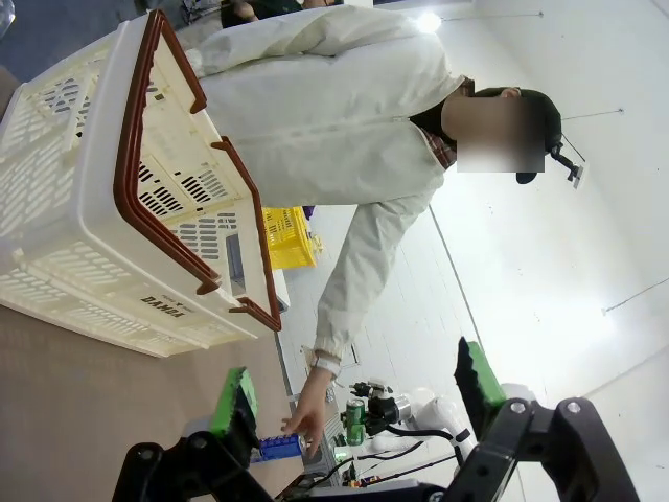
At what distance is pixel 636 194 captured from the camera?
12.549ft

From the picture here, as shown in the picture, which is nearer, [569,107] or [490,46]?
[569,107]

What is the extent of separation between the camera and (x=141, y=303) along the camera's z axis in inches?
13.34

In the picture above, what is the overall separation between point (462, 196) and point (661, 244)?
286.6 centimetres

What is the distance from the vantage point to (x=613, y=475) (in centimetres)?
7.2

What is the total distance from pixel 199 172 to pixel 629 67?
5.38 m

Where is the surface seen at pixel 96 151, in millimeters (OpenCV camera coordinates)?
(-161, -71, 213)

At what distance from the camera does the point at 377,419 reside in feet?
3.37

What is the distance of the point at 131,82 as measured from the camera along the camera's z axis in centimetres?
24.1

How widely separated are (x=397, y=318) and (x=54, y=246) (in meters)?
4.39

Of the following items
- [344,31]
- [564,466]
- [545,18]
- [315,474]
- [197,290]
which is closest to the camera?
[564,466]

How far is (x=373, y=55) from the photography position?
74.3 cm

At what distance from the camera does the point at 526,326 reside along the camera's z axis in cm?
412.1

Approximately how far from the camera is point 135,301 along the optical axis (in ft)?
1.07

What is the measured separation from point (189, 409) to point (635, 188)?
5434 mm

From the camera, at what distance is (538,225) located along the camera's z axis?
4.42 m

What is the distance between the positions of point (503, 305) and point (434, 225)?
1.33 m

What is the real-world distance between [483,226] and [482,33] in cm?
334.8

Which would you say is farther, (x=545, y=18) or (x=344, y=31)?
(x=545, y=18)

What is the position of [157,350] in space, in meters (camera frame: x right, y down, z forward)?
(-0.261, 0.138, 0.501)

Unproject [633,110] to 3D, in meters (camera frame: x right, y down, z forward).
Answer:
(3.837, -1.884, 3.506)

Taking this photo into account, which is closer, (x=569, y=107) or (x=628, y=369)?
(x=628, y=369)

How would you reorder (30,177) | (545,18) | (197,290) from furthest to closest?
(545,18)
(197,290)
(30,177)
